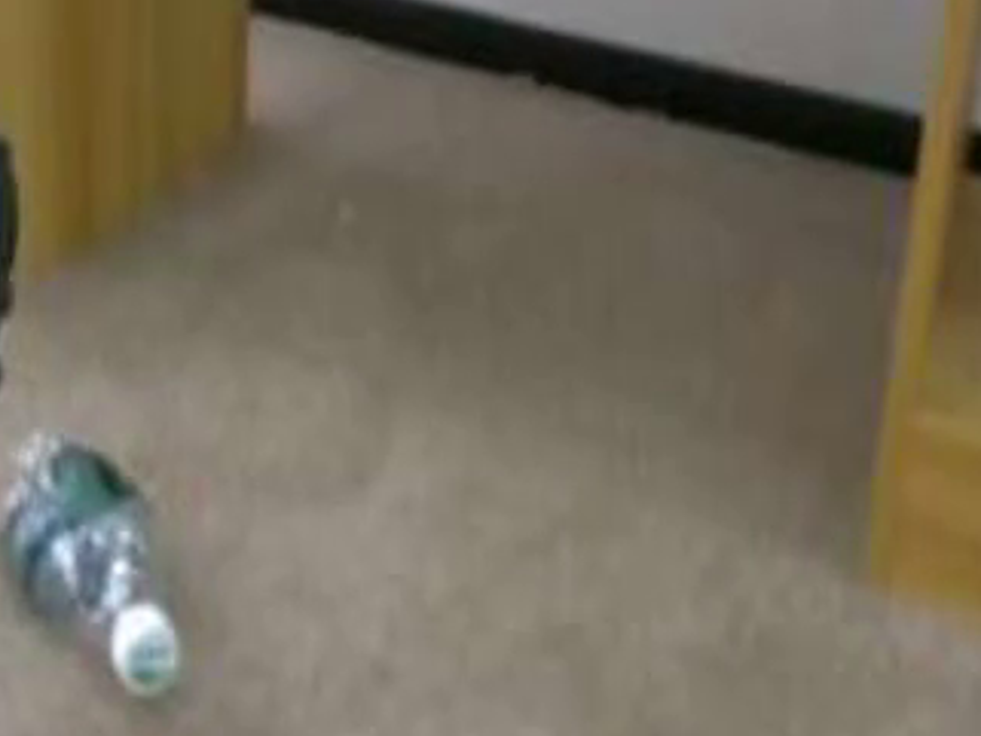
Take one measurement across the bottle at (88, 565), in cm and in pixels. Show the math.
Actual size ≈ 7.6 cm
Opposite edges: (16, 583), (150, 551)
Size in the image = √((150 - 16)² + (583 - 551)²) = 138 px
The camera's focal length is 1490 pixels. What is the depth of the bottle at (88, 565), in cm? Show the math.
Depth = focal length · actual size / size in the image = 1490 · 7.6 / 138 = 82.1 cm
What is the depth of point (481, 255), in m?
1.21
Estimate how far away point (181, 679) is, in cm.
77.4
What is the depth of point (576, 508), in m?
0.93
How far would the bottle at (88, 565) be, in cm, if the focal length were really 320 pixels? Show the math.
Depth = focal length · actual size / size in the image = 320 · 7.6 / 138 = 17.6 cm
